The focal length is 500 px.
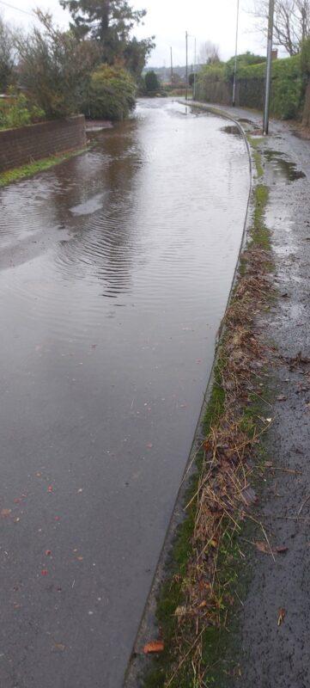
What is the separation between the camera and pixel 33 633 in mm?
2270

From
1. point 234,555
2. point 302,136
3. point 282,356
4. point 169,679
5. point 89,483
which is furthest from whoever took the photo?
point 302,136

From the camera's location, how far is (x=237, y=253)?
7.27 m

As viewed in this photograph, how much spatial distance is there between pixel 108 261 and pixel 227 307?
2456mm

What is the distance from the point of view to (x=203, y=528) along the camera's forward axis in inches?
107

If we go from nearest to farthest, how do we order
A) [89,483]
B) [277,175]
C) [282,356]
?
1. [89,483]
2. [282,356]
3. [277,175]

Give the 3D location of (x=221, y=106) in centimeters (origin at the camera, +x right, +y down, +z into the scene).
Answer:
(609, -2188, 4625)

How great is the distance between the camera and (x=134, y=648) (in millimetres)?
2219

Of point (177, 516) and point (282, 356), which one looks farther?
point (282, 356)

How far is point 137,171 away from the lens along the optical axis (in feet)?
45.9

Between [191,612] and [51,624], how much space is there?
648mm

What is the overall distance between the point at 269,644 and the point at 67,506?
1321 mm

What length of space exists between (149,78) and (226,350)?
8346cm

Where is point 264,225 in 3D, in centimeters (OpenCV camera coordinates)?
(182, -198, 840)

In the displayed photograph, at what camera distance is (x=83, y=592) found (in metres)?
2.45

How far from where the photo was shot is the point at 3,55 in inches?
835

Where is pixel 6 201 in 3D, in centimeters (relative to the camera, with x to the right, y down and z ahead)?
(-327, -313, 1105)

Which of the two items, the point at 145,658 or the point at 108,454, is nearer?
the point at 145,658

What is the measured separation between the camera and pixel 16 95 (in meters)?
17.0

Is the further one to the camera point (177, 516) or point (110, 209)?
point (110, 209)

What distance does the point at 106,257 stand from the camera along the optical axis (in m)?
7.34

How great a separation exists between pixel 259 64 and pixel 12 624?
44014mm

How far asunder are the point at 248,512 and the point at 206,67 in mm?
64938
